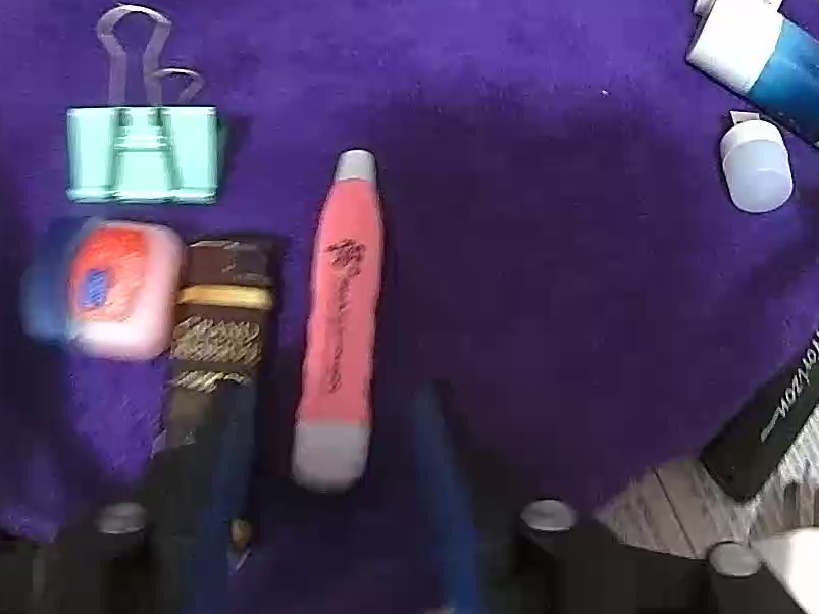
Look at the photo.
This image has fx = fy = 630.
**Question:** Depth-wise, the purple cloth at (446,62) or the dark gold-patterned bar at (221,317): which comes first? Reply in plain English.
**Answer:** I'd say the dark gold-patterned bar.

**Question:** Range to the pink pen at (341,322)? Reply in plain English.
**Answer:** Close to 5.6 inches.

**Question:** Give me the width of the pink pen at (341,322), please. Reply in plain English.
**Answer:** Something like 0.6 inches.

